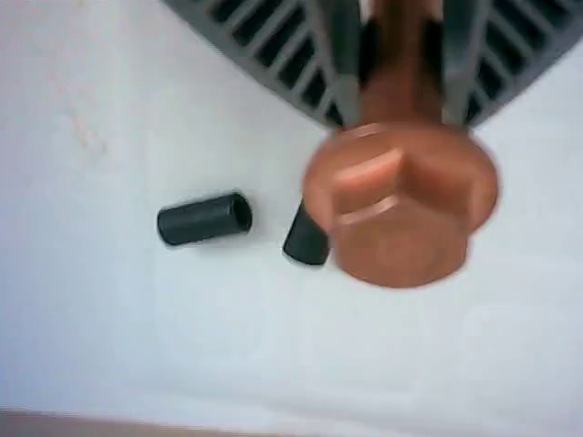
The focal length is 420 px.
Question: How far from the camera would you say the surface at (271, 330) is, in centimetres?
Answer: 30.9 centimetres

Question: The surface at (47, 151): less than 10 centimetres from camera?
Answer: No

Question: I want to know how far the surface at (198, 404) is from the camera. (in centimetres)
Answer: 28.7 centimetres

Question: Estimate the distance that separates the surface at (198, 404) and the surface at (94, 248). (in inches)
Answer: 5.1 inches

